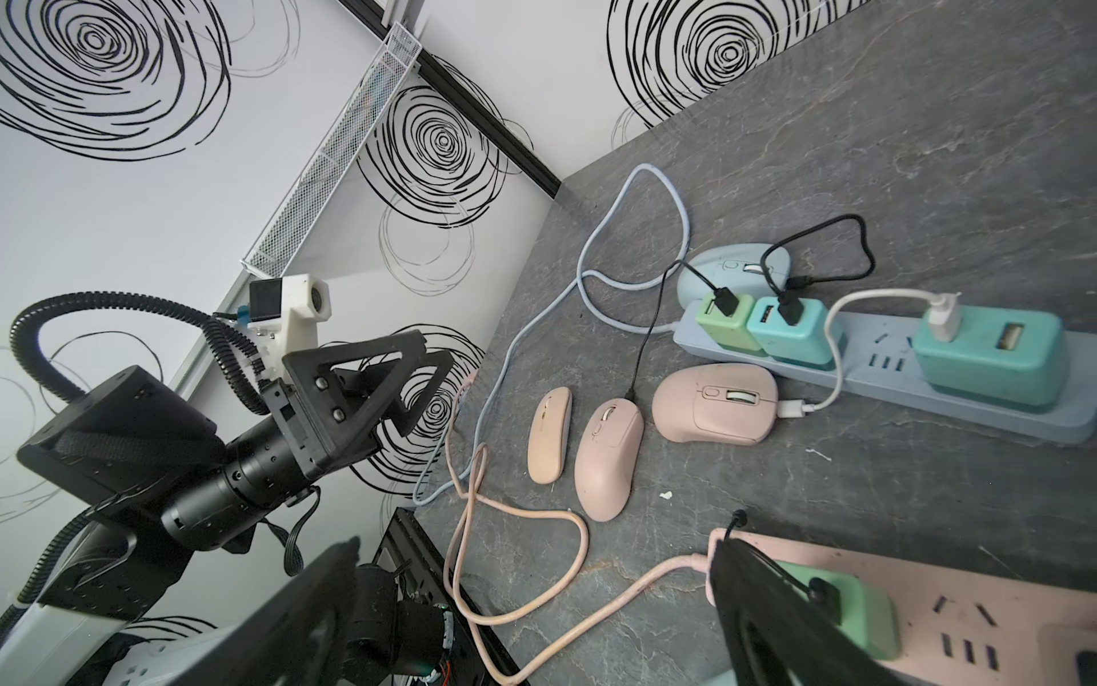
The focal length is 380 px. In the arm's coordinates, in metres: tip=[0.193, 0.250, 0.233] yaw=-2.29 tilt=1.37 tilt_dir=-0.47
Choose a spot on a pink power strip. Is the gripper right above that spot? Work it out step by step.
Pink power strip: pixel (984, 630)
Spot straight below the gripper: (882, 665)
Offset right in the picture ~ 0.049 m
Offset up in the picture ~ 0.005 m
Picture right, in the arm's axes = (cos(yaw), sin(yaw)) = (cos(-2.29), sin(-2.29)) = (-0.659, -0.752)
Picture up, in the arm's axes = (-sin(yaw), cos(yaw)) = (0.752, -0.659)
Move = offset right * picture right + offset up * picture up = 0.049 * (-0.659, -0.752) + 0.005 * (0.752, -0.659) = (-0.029, -0.040) m
Target = tip + move = (0.193, 0.250) + (-0.029, -0.040) = (0.164, 0.210) m
Distance to move = sqrt((-0.029)**2 + (-0.040)**2) = 0.049 m
Lined up (within 0.02 m)? 0.049 >= 0.02, so no
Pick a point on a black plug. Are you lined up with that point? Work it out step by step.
Black plug: pixel (725, 298)
Spot straight below the gripper: (882, 665)
Offset right in the picture ~ 0.033 m, ignoring height (the point only appears left of the landing spot because of the viewpoint)
Offset up in the picture ~ 0.174 m
Picture right, in the arm's axes = (cos(yaw), sin(yaw)) = (cos(-2.29), sin(-2.29)) = (-0.659, -0.752)
Picture up, in the arm's axes = (-sin(yaw), cos(yaw)) = (0.752, -0.659)
Move = offset right * picture right + offset up * picture up = 0.033 * (-0.659, -0.752) + 0.174 * (0.752, -0.659) = (0.109, -0.139) m
Target = tip + move = (0.193, 0.250) + (0.109, -0.139) = (0.302, 0.111) m
Distance to move = sqrt(0.109**2 + (-0.139)**2) = 0.177 m
Lined up (within 0.02 m)? 0.177 >= 0.02, so no
